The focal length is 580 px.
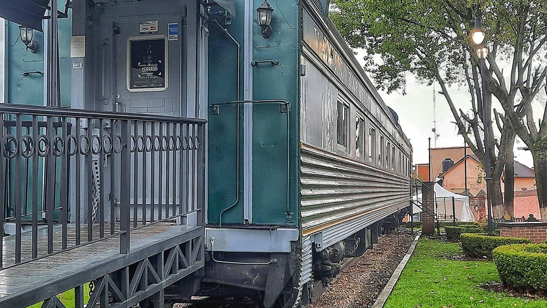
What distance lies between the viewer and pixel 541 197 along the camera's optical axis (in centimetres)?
1425

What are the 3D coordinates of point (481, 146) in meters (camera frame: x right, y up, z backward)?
(6.63, 0.25, -19.00)

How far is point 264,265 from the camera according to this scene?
5470 millimetres

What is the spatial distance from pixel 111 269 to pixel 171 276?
42.1 inches

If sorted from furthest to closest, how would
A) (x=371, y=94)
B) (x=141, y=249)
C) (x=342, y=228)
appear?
(x=371, y=94)
(x=342, y=228)
(x=141, y=249)

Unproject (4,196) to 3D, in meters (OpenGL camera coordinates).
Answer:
(-1.69, -0.26, -3.58)

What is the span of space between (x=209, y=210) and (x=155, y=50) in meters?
1.66

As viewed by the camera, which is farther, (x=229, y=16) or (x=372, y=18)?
(x=372, y=18)

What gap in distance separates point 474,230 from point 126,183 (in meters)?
15.9

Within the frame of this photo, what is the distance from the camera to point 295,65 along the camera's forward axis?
5.57 meters

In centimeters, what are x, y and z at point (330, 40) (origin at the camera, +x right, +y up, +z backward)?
(72, 144, -752)

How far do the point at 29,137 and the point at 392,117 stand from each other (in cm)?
1560

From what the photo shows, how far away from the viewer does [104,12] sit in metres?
5.79

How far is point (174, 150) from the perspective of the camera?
15.6ft

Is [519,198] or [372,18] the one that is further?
[519,198]

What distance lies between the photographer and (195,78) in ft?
18.0

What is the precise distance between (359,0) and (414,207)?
96.1 feet

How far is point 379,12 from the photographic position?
15.2 metres

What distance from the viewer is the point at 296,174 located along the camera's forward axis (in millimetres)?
5517

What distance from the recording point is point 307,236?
5860 millimetres

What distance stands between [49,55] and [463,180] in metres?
55.4

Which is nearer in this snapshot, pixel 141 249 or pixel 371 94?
pixel 141 249

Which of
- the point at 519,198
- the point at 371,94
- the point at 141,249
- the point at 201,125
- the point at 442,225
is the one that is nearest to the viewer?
the point at 141,249
